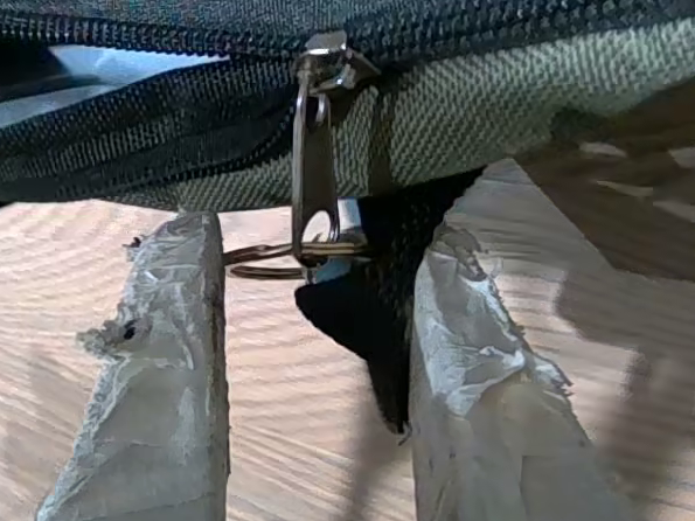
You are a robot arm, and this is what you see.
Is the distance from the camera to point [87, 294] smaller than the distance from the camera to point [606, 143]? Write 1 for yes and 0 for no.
0
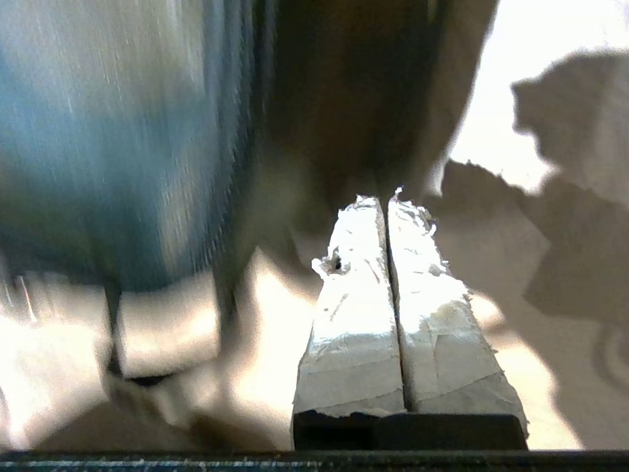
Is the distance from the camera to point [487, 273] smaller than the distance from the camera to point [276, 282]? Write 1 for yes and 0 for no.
1
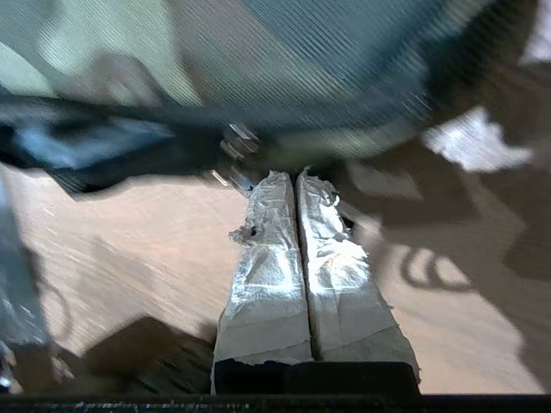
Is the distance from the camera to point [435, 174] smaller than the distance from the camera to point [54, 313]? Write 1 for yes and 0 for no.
1
